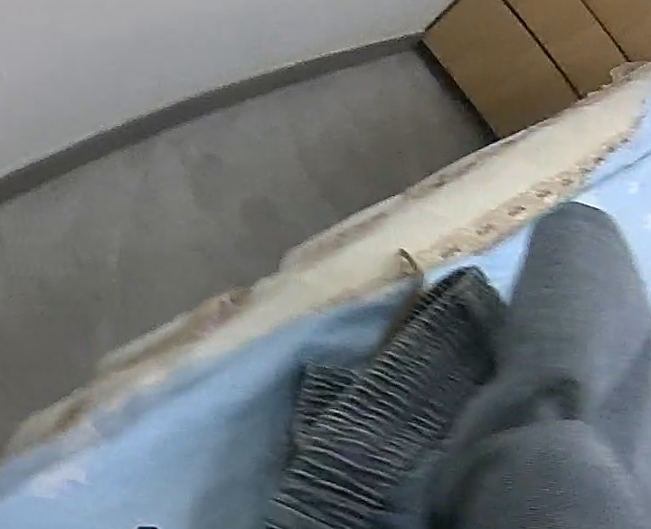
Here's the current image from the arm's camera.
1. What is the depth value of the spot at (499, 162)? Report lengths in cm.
The depth is 70 cm.
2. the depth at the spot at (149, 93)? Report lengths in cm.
It's 100 cm away.
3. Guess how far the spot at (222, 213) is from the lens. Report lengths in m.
Somewhere near 1.16 m.
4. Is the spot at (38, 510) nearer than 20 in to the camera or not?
yep
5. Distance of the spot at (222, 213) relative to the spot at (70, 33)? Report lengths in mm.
Close to 494 mm.
